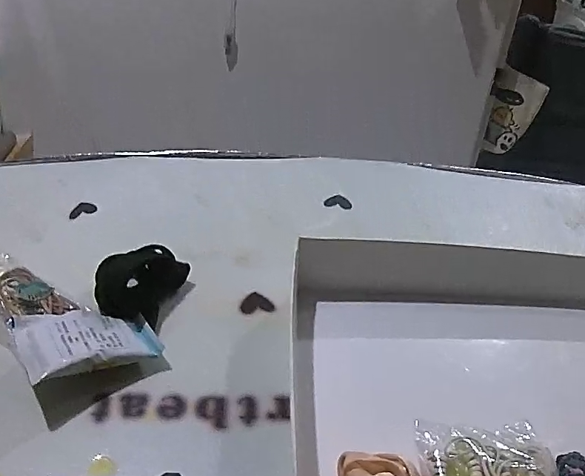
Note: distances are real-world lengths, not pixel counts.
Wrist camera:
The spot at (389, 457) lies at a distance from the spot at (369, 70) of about 104.2 cm.
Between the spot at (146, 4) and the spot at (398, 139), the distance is 66.0 cm.
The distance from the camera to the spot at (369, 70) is 119.2 cm.
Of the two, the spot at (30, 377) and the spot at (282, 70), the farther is the spot at (282, 70).
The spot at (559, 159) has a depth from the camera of 136.8 cm.
